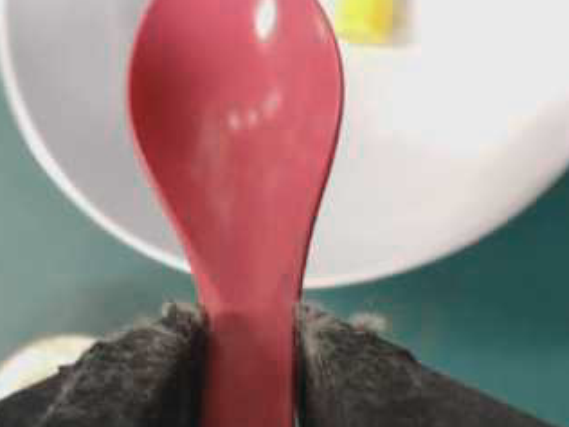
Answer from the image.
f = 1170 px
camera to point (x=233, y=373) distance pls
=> 0.160 metres
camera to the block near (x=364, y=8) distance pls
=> 0.303 metres
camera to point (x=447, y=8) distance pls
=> 0.314 metres
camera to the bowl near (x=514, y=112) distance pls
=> 0.287 metres
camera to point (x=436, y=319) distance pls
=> 0.309 metres
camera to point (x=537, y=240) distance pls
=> 0.308 metres
